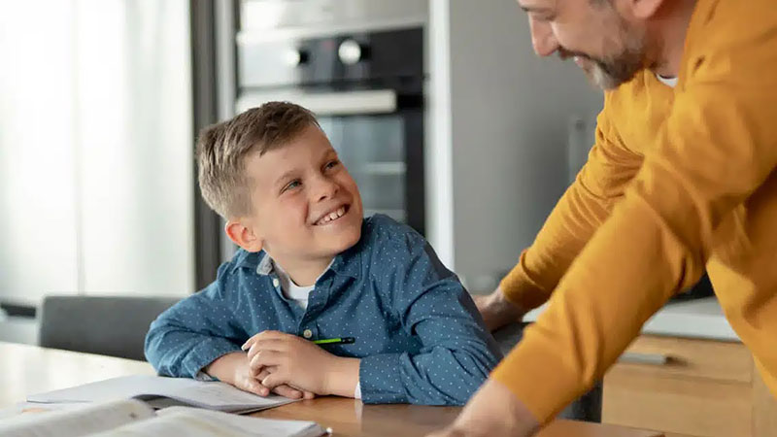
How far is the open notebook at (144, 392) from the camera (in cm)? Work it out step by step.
Endpoints: (46, 392), (288, 403)
True span: about 28.7 cm
Span in the image = sqrt((288 - 46)^2 + (403 - 392)^2) = 242 px
Focal length: about 1050 px
Depth = focal length * true span / span in the image = 1050 * 28.7 / 242 = 124.5 cm
